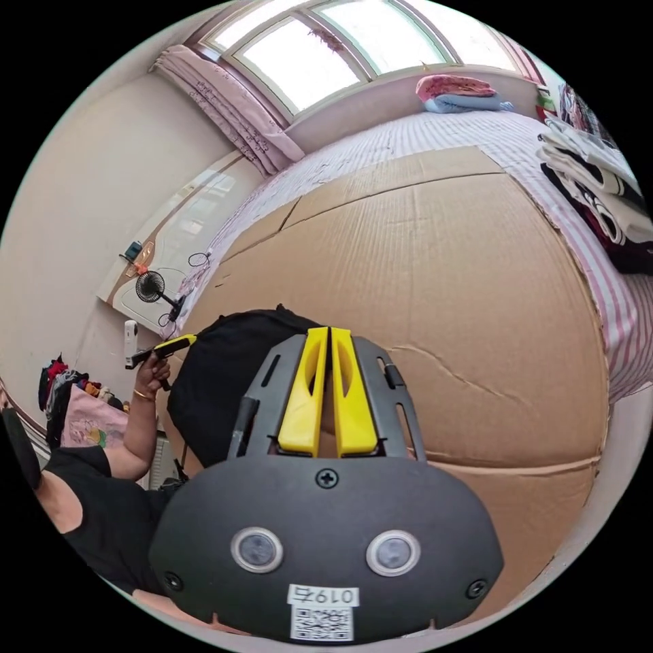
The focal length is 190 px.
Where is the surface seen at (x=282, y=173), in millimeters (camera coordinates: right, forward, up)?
(-592, 1879, 1985)

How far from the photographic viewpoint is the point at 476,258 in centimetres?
24.1

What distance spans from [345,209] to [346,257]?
252 mm

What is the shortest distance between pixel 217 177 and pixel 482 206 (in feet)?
9.261

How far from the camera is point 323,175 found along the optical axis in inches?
39.39

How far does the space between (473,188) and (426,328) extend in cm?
41.4

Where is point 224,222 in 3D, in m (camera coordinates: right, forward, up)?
(-1.235, 1.820, 1.280)

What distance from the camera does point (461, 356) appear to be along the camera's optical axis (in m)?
0.201

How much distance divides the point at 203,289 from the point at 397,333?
48.71 inches

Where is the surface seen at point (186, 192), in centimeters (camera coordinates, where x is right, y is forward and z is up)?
(-162.5, 143.6, 156.6)

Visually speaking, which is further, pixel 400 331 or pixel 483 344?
pixel 400 331

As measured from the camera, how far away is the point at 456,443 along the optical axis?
16.1 cm

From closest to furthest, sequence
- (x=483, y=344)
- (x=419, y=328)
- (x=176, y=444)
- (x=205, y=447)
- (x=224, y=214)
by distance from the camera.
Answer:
(x=483, y=344), (x=419, y=328), (x=205, y=447), (x=176, y=444), (x=224, y=214)

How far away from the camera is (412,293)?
28.0 centimetres

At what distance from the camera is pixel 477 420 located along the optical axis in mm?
159

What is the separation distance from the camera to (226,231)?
1.667 meters

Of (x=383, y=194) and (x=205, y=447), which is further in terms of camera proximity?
(x=383, y=194)

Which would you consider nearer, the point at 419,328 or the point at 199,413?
the point at 419,328

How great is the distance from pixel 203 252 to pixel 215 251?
33.5 cm

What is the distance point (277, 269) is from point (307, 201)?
0.473 metres

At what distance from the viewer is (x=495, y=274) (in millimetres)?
213

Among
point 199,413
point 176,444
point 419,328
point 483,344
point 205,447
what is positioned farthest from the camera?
point 176,444

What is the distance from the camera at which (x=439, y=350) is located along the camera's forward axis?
221mm
